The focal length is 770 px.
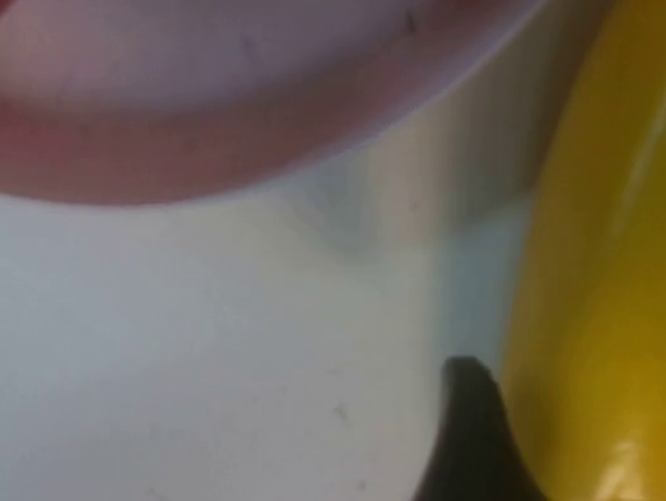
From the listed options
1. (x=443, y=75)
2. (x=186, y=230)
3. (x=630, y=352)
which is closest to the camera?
(x=630, y=352)

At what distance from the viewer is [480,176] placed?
0.164m

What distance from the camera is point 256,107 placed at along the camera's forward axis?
16.2cm

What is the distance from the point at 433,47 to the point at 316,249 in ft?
0.160

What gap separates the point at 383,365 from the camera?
0.560ft

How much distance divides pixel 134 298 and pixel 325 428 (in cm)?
5.3

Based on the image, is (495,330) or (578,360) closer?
(578,360)

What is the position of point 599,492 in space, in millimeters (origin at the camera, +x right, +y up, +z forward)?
(47, -43, 136)

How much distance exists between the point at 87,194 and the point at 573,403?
0.106 meters

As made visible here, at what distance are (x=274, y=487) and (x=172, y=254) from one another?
5.8cm

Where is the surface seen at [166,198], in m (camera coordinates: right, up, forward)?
(-0.035, 0.011, 0.162)

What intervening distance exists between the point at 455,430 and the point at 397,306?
2.94 inches

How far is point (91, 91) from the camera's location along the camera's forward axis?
166 mm

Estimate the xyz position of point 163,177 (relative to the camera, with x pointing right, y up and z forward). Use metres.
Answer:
(-0.035, 0.015, 0.162)

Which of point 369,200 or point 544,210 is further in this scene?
point 369,200

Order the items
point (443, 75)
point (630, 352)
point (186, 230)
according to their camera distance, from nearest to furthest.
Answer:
1. point (630, 352)
2. point (443, 75)
3. point (186, 230)

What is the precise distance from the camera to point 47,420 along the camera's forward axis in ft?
0.601

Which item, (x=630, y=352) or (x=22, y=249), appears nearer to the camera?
(x=630, y=352)

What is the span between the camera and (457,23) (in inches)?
6.05

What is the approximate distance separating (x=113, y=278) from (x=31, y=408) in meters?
0.038

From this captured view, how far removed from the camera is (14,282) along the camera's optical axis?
180 millimetres

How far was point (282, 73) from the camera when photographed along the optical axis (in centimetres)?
16.1

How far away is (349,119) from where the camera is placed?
0.518 ft
